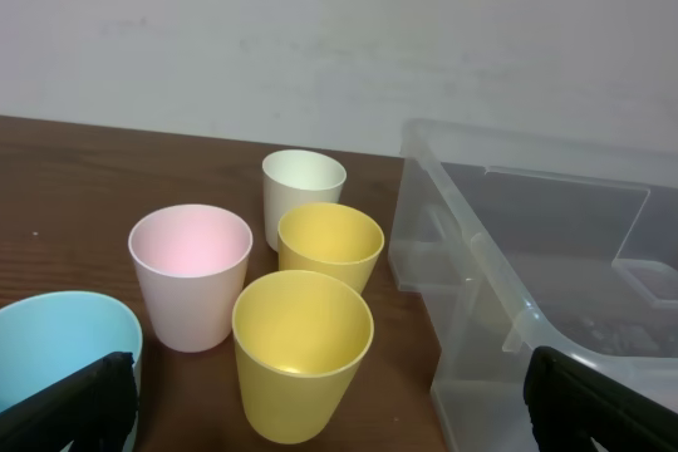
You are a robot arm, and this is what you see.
Turn this picture through a half turn: is the container seen at x=559, y=231 then on the left or right of it? left
With the least rotation, the arm should get the blue cup seen at x=53, y=332 off the edge of the image. Should the camera yaw left or right? right
Which sits closer to the frame's left border: the pink cup seen at x=190, y=242 or the white cup seen at x=304, y=175? the pink cup
If the arm is centered on the blue cup seen at x=53, y=332 and needs to be centered on the white cup seen at x=304, y=175, does it move left or right in the camera view? right
If you crop this photo a little at a time from the bottom edge, which of the white cup seen at x=304, y=175 or the blue cup seen at x=53, y=332 gets cut off first? the blue cup
